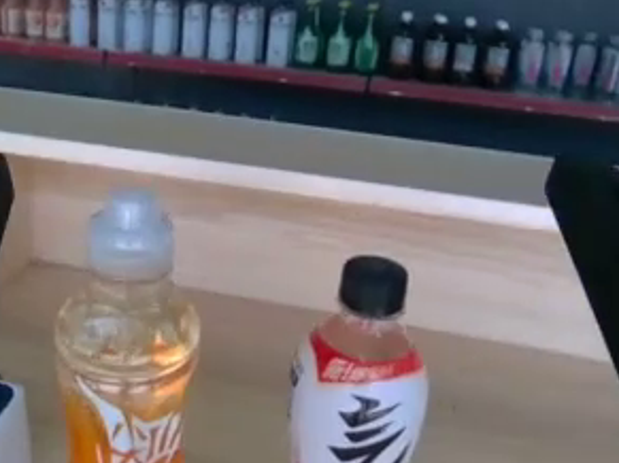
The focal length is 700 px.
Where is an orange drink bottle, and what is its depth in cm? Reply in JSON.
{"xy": [124, 321], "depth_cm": 32.3}
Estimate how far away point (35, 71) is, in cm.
238.0
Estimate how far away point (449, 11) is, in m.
2.069
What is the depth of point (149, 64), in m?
2.178
